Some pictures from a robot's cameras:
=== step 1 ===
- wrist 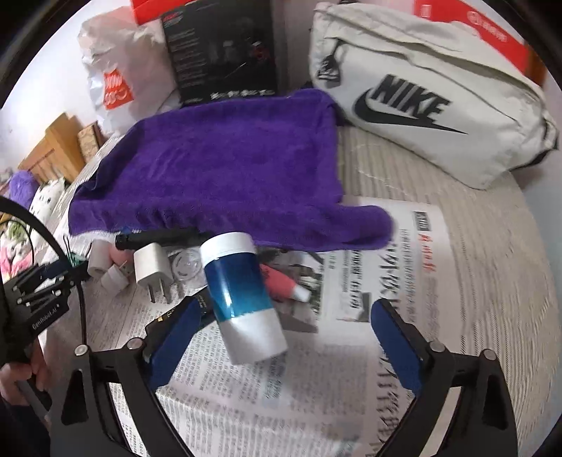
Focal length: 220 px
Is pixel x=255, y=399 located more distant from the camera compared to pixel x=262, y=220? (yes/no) no
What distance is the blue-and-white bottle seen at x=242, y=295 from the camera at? 11.3 cm
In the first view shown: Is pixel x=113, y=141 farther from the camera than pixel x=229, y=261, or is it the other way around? pixel x=113, y=141
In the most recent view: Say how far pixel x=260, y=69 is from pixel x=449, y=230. 37.2 cm
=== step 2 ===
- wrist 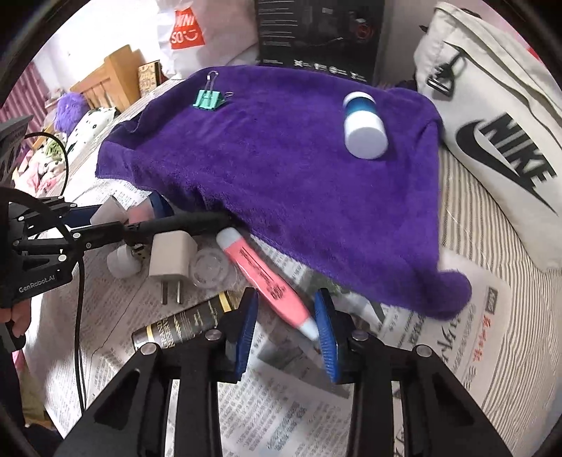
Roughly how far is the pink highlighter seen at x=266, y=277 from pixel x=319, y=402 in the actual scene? 8.2 cm
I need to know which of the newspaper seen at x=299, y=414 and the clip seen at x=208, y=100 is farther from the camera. the clip
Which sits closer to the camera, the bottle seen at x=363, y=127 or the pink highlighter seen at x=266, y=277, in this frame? the pink highlighter
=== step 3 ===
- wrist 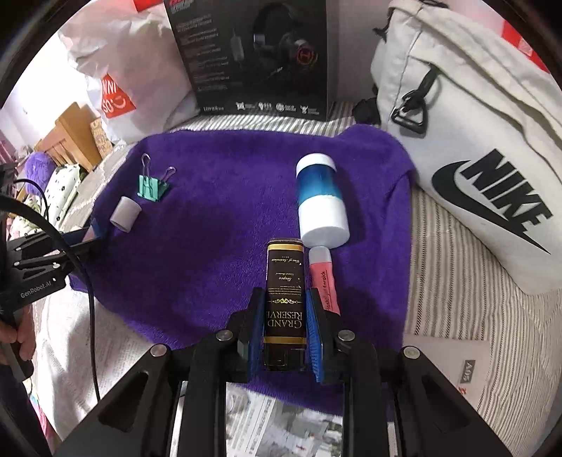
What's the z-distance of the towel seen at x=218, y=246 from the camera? 18.1 cm
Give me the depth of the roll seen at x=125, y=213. 18.7 cm
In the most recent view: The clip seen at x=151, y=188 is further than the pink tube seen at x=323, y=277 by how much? 6.4 cm
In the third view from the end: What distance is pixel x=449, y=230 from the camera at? 17.1 cm
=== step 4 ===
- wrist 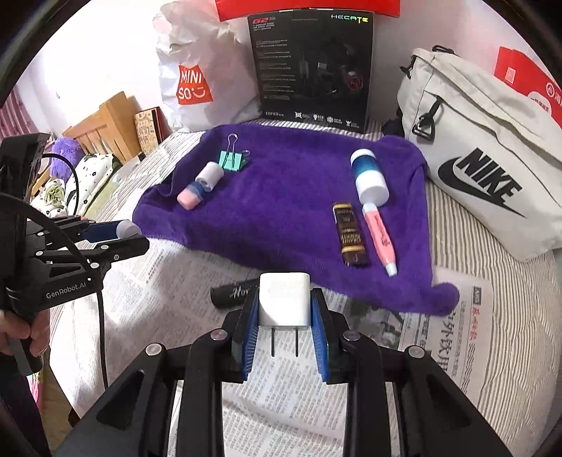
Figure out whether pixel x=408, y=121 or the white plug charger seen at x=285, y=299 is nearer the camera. the white plug charger seen at x=285, y=299
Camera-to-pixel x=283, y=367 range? 15.9 cm
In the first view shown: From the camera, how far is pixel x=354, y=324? 13.5 cm
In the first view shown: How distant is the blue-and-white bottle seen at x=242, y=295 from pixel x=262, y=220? 5.8 cm
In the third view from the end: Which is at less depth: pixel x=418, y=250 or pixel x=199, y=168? pixel x=418, y=250
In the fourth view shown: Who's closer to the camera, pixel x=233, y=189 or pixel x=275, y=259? pixel x=275, y=259
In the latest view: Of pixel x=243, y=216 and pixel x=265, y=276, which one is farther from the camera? pixel x=243, y=216
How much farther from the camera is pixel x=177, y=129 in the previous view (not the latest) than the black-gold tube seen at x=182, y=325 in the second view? 19.2 cm
